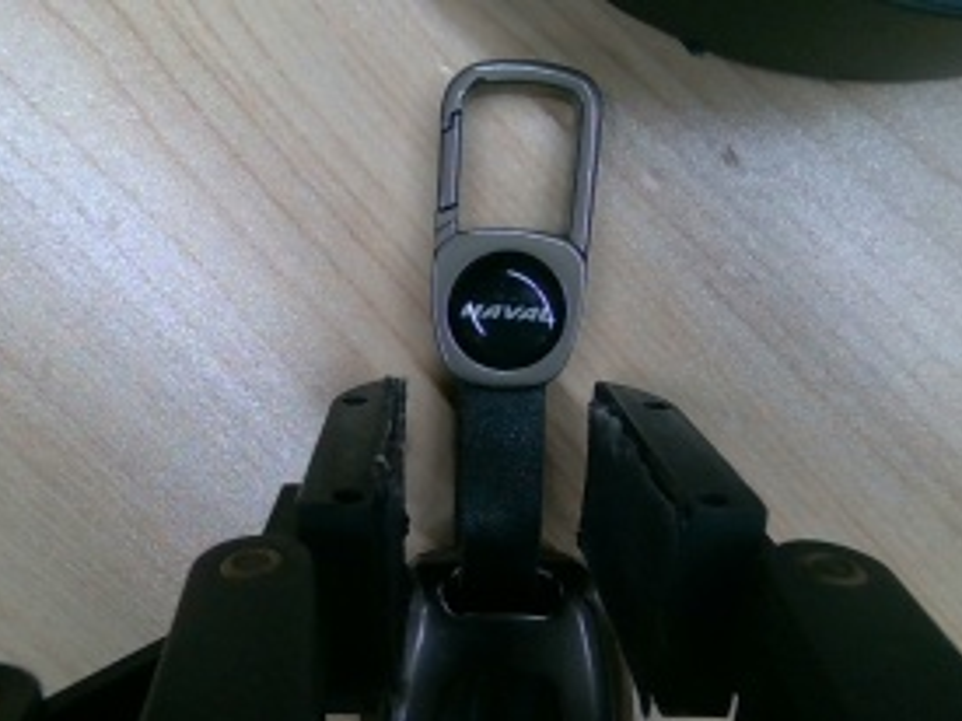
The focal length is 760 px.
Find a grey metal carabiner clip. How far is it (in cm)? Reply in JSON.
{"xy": [505, 271], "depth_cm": 8.6}
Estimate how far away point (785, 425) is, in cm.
11.4
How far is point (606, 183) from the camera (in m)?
0.106
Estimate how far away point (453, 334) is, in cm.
8.8
